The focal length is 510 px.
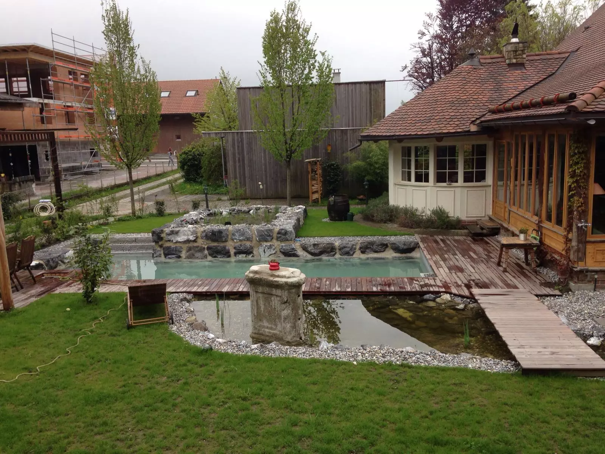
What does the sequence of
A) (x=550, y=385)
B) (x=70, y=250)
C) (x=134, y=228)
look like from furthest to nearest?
(x=134, y=228), (x=70, y=250), (x=550, y=385)

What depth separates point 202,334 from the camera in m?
7.03

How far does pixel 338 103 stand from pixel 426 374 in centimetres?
1580

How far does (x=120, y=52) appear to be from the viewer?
53.0 ft

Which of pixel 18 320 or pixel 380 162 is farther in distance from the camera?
pixel 380 162

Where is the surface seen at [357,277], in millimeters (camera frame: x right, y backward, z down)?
(1049, -9703, 976)

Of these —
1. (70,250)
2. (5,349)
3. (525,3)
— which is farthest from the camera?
(525,3)

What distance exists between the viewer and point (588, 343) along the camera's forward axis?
6418 millimetres

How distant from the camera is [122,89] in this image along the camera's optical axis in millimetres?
16109

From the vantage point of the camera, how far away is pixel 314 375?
563 cm

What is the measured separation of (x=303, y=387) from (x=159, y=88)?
48.4ft

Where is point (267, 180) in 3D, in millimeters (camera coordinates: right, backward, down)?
(-1333, -19484, -1800)

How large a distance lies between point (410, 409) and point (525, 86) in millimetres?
10619

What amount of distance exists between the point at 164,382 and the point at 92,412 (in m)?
0.83

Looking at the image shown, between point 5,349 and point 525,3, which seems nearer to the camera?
point 5,349

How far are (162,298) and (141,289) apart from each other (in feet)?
1.22

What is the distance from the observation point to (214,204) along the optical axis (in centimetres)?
1847

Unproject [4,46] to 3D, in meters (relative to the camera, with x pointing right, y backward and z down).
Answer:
(-14.60, -24.78, -8.83)

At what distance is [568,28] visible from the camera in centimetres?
2161

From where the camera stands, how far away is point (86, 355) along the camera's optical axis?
6.31 metres

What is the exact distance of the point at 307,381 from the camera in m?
5.49

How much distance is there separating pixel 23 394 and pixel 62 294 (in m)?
3.85

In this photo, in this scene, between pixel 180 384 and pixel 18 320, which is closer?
pixel 180 384
